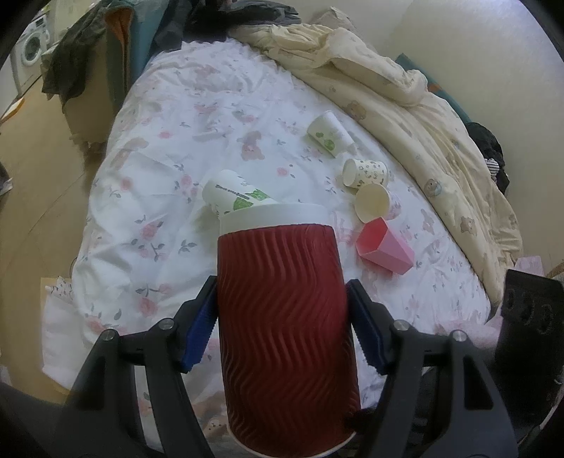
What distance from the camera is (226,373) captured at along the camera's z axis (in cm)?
8.2

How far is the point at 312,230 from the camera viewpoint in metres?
0.088

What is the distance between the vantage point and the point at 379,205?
327 millimetres

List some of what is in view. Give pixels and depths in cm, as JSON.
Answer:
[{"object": "cream duvet", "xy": [405, 106], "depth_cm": 59.6}, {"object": "floral bed sheet", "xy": [159, 197], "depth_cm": 22.6}, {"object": "red ribbed paper cup", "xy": [282, 317], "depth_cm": 7.7}]

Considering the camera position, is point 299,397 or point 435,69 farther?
point 435,69

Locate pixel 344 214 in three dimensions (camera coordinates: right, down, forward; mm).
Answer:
(102, -20, 352)

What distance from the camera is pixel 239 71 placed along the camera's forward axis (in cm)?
44.3

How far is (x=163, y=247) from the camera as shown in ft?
0.726

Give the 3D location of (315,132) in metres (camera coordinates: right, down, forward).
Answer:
(0.064, -0.185, 0.399)

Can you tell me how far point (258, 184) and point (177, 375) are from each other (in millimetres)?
285

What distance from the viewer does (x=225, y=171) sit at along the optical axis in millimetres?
244

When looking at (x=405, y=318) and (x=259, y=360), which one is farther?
(x=405, y=318)

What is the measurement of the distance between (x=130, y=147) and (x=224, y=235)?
0.815 feet

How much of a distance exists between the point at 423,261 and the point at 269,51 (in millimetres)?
741

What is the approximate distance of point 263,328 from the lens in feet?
0.252

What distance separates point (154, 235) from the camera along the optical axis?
21.6cm

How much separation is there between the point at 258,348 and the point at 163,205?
0.703ft

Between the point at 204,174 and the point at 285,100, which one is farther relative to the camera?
the point at 285,100
